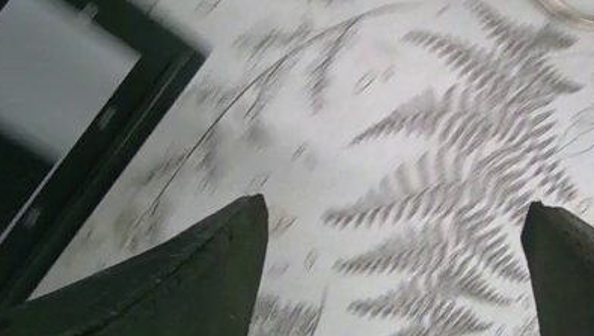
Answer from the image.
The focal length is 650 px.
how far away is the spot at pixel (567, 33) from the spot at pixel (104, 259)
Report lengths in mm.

189 millimetres

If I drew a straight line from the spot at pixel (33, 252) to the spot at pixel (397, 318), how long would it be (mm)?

129 millimetres

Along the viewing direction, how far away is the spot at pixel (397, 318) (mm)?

252 millimetres

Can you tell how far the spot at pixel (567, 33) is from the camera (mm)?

242 millimetres

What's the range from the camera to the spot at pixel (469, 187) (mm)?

247 millimetres

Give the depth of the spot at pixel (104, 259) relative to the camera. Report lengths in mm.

229 millimetres

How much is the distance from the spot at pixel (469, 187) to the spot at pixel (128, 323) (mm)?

184 millimetres

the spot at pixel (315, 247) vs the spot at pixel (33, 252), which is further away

the spot at pixel (315, 247)

